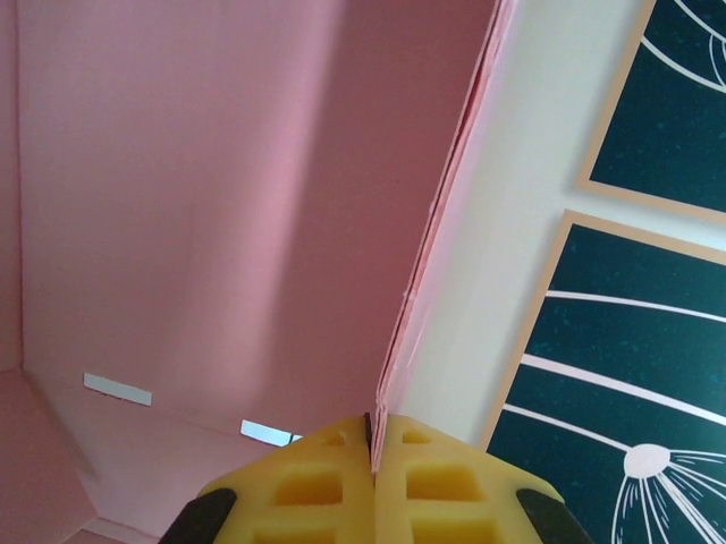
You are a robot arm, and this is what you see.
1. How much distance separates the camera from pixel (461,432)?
Estimated at 48.7 centimeters.
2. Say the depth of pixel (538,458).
It's roughly 45.7 centimeters from the lens.
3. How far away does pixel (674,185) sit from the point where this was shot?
It's 39.8 centimeters away.
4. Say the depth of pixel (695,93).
38.8 centimeters, roughly.
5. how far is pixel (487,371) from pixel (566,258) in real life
They're about 14.0 centimeters apart.
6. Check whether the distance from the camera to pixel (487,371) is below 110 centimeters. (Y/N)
Y.
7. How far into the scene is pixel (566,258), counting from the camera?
Close to 43.6 centimeters.
